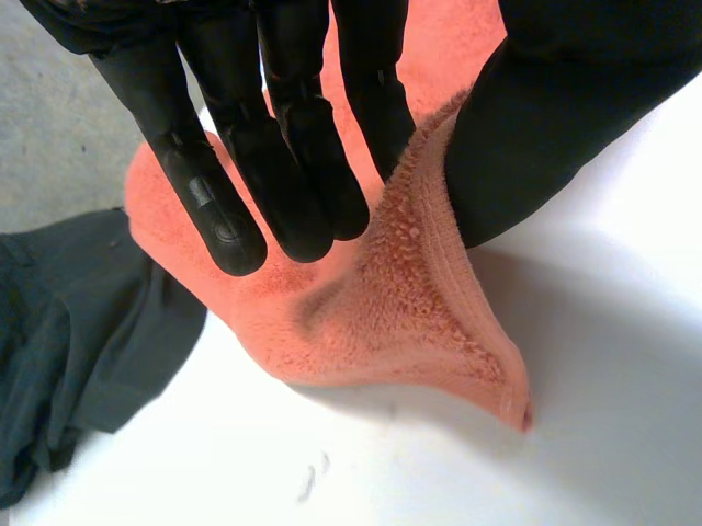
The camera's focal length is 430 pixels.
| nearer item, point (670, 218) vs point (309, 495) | Point (670, 218). |
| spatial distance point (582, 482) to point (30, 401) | 36 cm. |
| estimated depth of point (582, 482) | 13 cm. |
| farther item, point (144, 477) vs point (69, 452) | Point (69, 452). |
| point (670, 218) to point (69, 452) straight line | 44 cm. |
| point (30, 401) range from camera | 32 cm. |
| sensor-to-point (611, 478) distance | 12 cm. |
